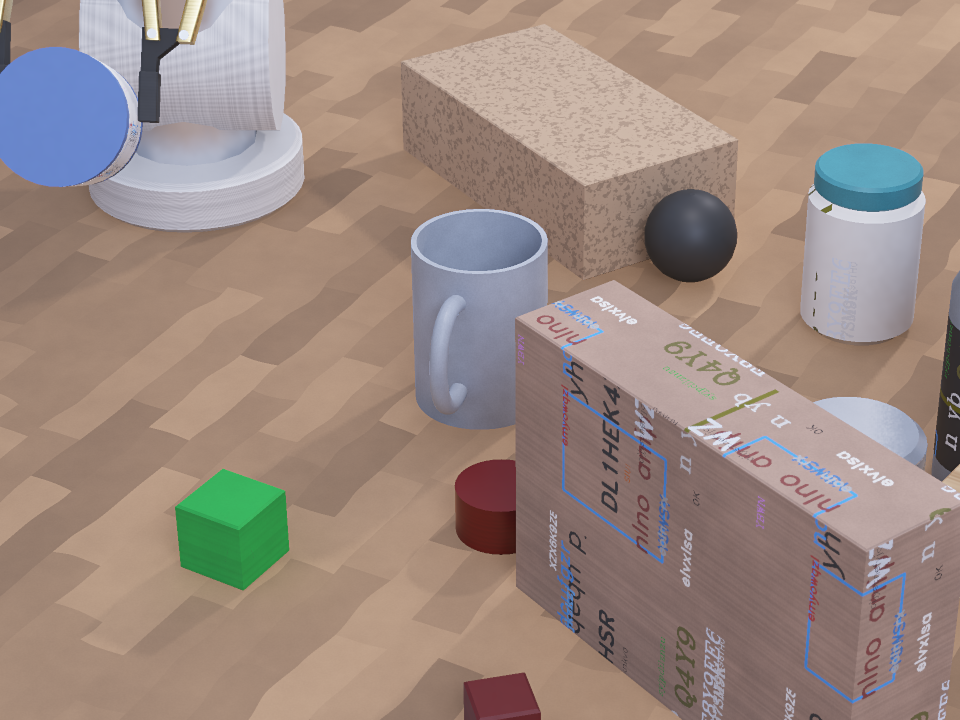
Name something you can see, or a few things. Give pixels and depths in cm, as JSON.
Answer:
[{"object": "box", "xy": [560, 142], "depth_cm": 142.2}, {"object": "ball", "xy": [690, 235], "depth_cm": 136.7}]

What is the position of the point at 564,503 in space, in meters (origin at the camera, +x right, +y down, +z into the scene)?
(0.040, 0.068, 1.077)

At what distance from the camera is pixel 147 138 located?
147.1 centimetres

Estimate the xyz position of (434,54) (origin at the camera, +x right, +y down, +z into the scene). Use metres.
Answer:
(-0.031, -0.206, 1.540)

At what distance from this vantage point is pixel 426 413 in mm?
1278

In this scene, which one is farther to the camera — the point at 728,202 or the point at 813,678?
the point at 728,202

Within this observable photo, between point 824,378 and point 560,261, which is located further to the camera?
point 560,261

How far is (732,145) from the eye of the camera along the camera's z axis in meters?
1.424

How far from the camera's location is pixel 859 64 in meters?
1.679

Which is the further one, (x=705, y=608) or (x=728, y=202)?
(x=728, y=202)

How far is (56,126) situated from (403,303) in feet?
1.311

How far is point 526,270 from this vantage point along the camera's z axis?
48.19 inches

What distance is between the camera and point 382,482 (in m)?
1.222

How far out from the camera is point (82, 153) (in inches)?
40.19

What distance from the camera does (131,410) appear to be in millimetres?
1286

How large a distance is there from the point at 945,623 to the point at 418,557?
0.306 m

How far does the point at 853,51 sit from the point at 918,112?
0.365 ft

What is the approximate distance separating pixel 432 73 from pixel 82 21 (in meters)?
0.235
